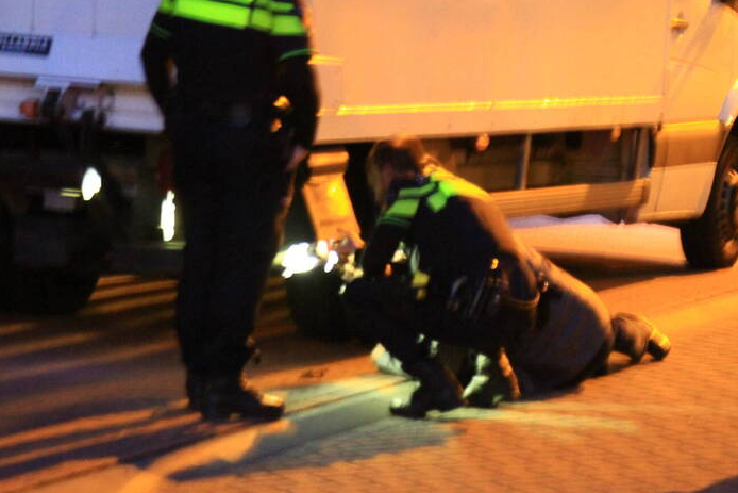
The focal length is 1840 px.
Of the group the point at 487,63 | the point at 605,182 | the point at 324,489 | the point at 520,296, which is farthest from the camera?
the point at 605,182

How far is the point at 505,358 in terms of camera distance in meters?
7.03

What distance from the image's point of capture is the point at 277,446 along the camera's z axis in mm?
6214

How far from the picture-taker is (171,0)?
6283mm

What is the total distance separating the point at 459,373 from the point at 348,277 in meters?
0.64

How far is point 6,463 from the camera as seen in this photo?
5782 mm

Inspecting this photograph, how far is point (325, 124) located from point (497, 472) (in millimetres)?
1912

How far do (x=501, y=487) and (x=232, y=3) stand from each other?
1.84m

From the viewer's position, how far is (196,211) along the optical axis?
648 cm

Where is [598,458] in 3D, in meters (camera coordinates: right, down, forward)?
(0.77, 0.71, 6.22)

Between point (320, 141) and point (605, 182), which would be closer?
point (320, 141)

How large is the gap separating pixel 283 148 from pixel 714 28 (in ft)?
16.9

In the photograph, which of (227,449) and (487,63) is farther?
(487,63)

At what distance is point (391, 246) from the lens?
21.9 feet

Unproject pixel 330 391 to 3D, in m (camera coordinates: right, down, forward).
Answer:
(-0.15, 0.56, 7.12)

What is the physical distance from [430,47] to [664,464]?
2.53 meters

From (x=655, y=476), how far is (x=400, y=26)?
2538mm

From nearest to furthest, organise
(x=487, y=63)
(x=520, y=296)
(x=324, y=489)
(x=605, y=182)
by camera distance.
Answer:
(x=324, y=489)
(x=520, y=296)
(x=487, y=63)
(x=605, y=182)

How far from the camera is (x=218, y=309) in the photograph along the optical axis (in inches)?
253

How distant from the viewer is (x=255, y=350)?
6.57m

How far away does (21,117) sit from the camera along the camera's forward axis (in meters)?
7.26

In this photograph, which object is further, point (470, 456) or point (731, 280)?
point (731, 280)

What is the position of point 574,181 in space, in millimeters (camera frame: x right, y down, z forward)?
(1117, -352, 10038)
